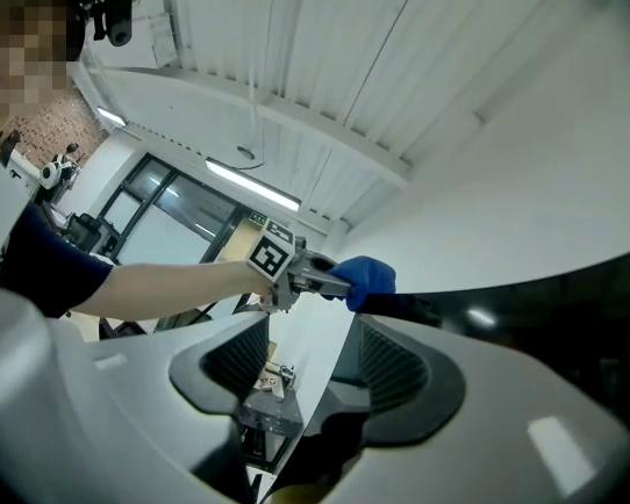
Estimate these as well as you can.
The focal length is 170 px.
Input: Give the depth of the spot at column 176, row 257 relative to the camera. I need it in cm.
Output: 239.4 centimetres
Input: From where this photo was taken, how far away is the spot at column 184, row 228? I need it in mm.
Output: 2499 millimetres
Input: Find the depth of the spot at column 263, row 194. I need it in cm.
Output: 178.5 centimetres
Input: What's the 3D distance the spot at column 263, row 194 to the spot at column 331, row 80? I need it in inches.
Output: 49.9 inches
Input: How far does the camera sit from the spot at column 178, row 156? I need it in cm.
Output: 227.3 centimetres
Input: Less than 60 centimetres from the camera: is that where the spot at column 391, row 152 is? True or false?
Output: false
